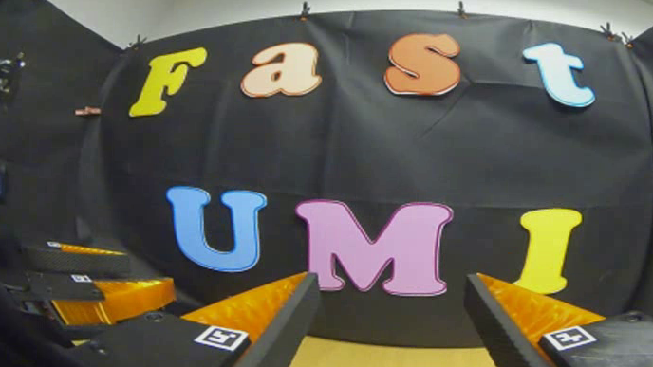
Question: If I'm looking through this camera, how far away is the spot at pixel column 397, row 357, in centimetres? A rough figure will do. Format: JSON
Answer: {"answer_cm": 67}

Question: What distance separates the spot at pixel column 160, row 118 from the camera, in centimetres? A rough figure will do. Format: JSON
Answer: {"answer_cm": 79}

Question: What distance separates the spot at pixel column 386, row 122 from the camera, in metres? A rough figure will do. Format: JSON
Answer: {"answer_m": 0.65}

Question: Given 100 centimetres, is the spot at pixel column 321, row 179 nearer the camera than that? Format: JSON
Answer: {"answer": true}

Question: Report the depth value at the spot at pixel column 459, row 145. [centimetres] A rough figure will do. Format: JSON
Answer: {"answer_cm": 60}

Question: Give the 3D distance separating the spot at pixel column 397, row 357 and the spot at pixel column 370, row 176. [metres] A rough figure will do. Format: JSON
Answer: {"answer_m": 0.61}

